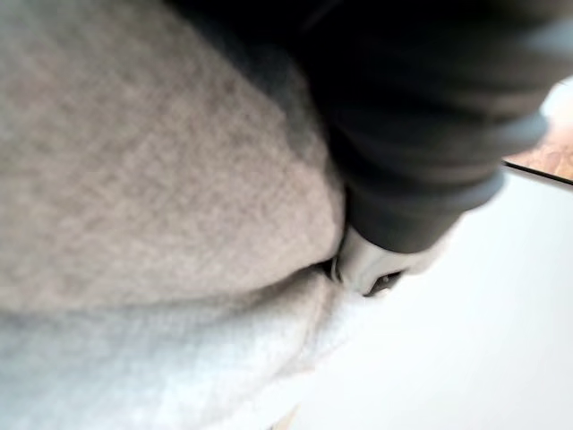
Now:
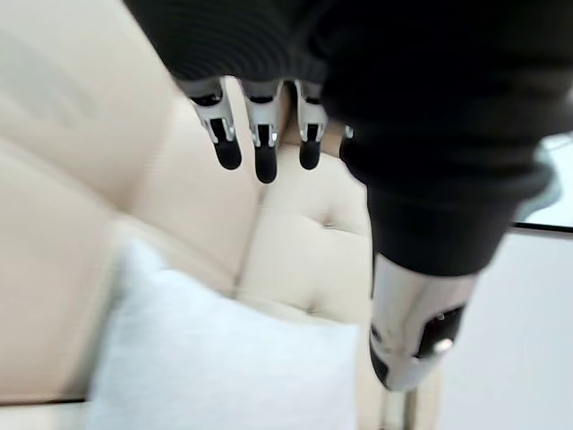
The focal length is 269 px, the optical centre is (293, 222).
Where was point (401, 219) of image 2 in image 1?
on the gripper
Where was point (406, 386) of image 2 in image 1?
moved
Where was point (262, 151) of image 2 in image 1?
moved
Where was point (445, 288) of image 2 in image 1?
moved
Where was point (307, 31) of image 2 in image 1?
on the gripper
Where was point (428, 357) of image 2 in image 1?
on the gripper
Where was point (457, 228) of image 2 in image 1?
on the gripper
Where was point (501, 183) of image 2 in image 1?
on the gripper
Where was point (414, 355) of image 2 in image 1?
on the gripper
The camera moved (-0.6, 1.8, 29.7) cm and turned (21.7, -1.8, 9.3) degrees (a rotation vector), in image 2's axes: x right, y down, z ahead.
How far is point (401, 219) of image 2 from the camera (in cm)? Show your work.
Match in image 1: it moves with the camera, so can't triangulate
Depth by eye: about 6.0 cm
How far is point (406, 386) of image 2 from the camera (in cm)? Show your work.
Match in image 1: it moved, so can't triangulate
Depth by eye: about 9.1 cm
